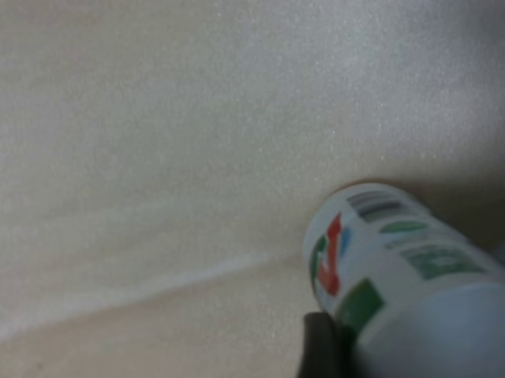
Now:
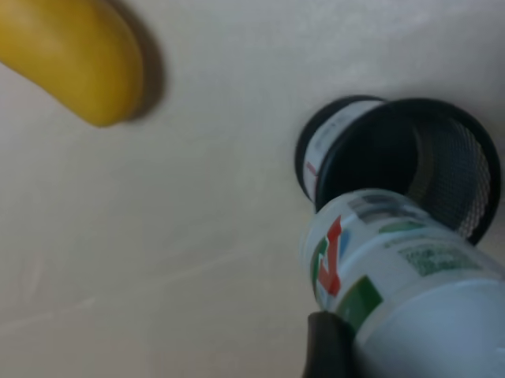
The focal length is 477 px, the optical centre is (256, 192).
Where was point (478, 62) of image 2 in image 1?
out of view
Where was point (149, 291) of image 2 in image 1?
out of view
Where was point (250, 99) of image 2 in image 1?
out of view
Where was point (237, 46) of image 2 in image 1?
out of view
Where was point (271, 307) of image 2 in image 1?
out of view
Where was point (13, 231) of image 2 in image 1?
out of view
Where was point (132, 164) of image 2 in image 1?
out of view
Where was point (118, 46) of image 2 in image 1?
out of view
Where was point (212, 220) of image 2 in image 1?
out of view
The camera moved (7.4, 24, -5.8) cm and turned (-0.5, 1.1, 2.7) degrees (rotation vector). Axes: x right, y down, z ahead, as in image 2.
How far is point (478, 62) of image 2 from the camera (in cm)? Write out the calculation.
In image 1: out of view, so can't triangulate
Depth ~ 30.9 cm
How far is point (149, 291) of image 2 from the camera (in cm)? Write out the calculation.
In image 1: out of view, so can't triangulate
Depth ~ 33.4 cm
